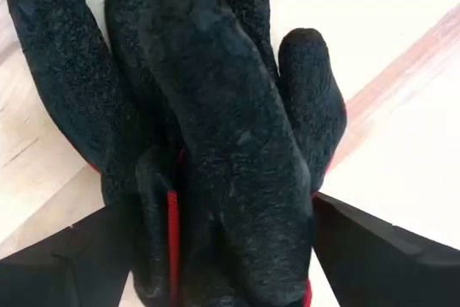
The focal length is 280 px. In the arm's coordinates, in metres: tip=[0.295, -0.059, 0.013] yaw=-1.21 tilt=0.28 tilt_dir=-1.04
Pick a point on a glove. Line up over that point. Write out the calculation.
Glove: pixel (209, 112)
Going straight down, the gripper lands at: (225, 202)
Error right in the image ≈ -0.015 m
Error up in the image ≈ 0.040 m
Image right, in the arm's axes = (cos(yaw), sin(yaw)) = (cos(-1.21), sin(-1.21)) = (0.353, -0.936)
Image up, in the arm's axes = (-sin(yaw), cos(yaw)) = (0.936, 0.353)
Move = error right × image right + error up × image up = -0.015 × (0.353, -0.936) + 0.040 × (0.936, 0.353) = (0.032, 0.028) m
Target = tip + move = (0.295, -0.059) + (0.032, 0.028) = (0.327, -0.031) m
Distance to move = √(0.032² + 0.028²) = 0.043 m
Lined up already (within 0.02 m)? 0.043 ≥ 0.02, so no
